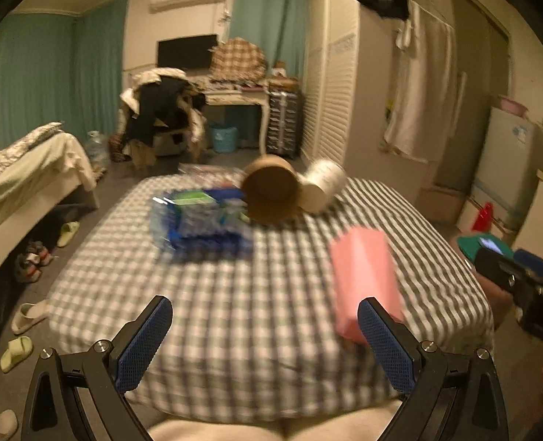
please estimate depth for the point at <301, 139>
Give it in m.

Approximately 2.355 metres.

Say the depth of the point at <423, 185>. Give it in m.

It's about 1.305 metres away.

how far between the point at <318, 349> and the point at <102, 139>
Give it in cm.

Roughly 288.8 centimetres.

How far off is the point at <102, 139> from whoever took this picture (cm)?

Its depth is about 196.9 centimetres.

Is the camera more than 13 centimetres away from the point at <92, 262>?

yes

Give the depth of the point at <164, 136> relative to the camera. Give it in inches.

Roughly 79.8 inches from the viewpoint.

